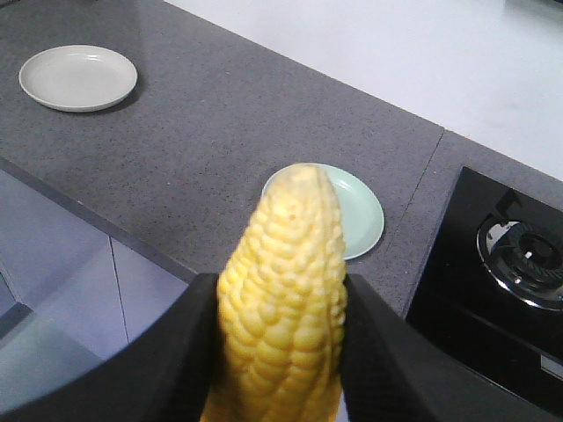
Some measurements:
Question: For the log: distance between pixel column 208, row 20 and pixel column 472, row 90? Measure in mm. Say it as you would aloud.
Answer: six hundred twenty-eight millimetres

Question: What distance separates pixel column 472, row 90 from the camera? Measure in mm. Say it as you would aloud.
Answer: eight hundred fifty-nine millimetres

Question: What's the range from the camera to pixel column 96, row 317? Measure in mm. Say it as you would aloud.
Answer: nine hundred eighty-seven millimetres

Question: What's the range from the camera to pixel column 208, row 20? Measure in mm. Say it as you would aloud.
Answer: one thousand sixty-seven millimetres

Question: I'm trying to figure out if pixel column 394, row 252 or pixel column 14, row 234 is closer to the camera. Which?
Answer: pixel column 394, row 252

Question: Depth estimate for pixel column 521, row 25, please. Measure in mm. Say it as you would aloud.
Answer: seven hundred fifty-eight millimetres

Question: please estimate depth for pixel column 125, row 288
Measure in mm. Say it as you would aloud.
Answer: eight hundred millimetres

